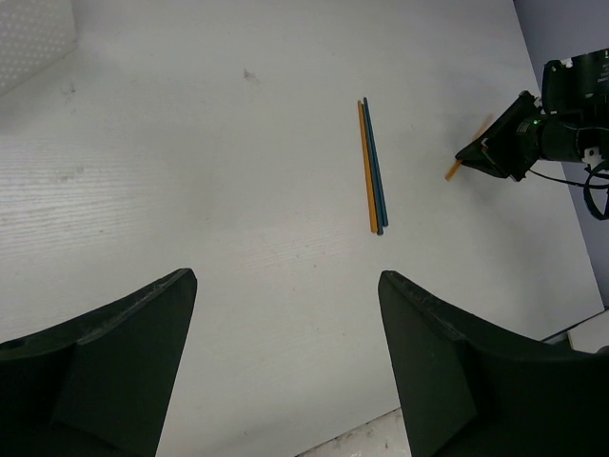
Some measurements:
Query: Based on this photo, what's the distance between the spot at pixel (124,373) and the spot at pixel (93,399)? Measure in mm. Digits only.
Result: 13
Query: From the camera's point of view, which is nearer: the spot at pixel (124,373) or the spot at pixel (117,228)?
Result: spot at pixel (124,373)
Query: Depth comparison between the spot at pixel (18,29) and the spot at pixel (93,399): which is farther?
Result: spot at pixel (18,29)
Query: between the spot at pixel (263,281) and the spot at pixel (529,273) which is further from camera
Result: spot at pixel (529,273)
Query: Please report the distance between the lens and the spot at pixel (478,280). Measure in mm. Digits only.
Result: 557
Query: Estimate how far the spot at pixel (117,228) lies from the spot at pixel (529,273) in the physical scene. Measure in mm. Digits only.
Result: 617
